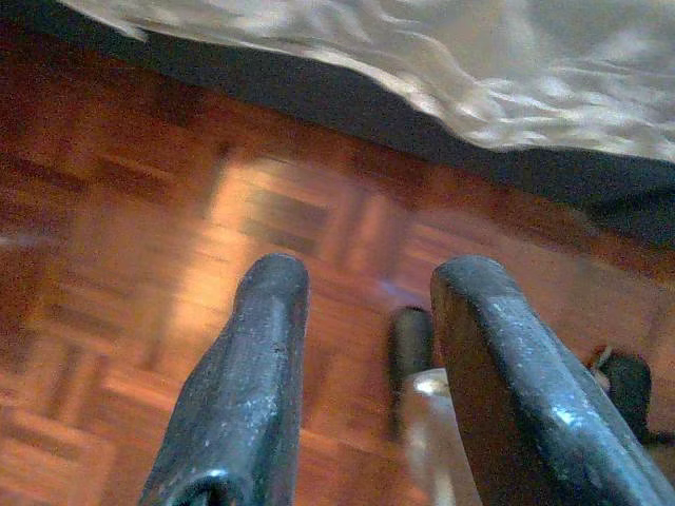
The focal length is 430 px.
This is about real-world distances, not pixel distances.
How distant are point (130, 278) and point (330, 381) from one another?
13.89 inches

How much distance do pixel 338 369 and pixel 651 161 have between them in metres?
0.475

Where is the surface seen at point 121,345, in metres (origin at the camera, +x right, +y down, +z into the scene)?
(-0.338, 0.150, 0.657)

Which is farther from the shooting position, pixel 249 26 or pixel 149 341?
pixel 149 341

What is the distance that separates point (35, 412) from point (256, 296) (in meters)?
0.778

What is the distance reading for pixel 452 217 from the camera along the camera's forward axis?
0.662m

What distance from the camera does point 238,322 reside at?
0.231ft

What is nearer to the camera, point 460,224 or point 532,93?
point 532,93

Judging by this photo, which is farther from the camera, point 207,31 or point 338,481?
point 338,481

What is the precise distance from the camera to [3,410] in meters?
0.657

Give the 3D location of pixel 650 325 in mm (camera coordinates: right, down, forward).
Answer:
(479, 118, 648)

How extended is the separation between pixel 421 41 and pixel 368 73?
0.227ft

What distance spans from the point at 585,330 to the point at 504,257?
17.1cm

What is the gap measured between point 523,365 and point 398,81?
347 mm

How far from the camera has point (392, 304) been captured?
65.8cm

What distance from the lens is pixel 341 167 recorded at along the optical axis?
2.197ft

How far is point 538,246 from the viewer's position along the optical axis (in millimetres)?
657

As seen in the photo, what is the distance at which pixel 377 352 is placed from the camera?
0.653 m

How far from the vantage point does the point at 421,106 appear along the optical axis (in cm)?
38.4

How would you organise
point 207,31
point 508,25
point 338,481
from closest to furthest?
point 508,25 → point 207,31 → point 338,481

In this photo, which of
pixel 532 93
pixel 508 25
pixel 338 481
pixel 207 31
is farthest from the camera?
pixel 338 481

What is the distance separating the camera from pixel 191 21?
14.96 inches

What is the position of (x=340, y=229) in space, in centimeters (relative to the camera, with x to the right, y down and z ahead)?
(0.1, -3.1, 67.0)
